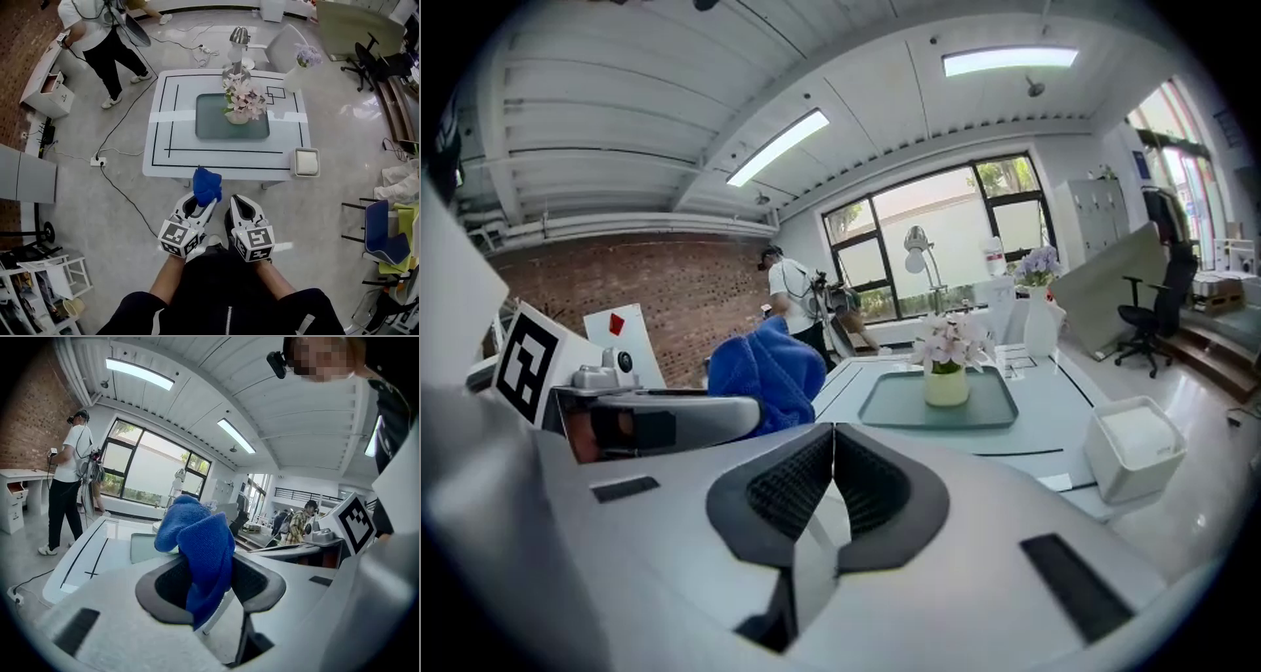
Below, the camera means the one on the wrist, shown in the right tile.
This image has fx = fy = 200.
The camera sees the pot seen at (946, 384) at a depth of 0.390 m.
Between the spot at pixel (690, 401) and the spot at pixel (755, 205), the one lying at greater depth is the spot at pixel (755, 205).
The spot at pixel (864, 251) lies at roughly 3.279 m from the camera.
The depth of the spot at pixel (910, 237) is 0.451 m.
The spot at pixel (789, 190) sits 2.858 m from the camera.
Between the spot at pixel (995, 393) and the spot at pixel (788, 446), the nearer to the camera turns out to be the spot at pixel (788, 446).
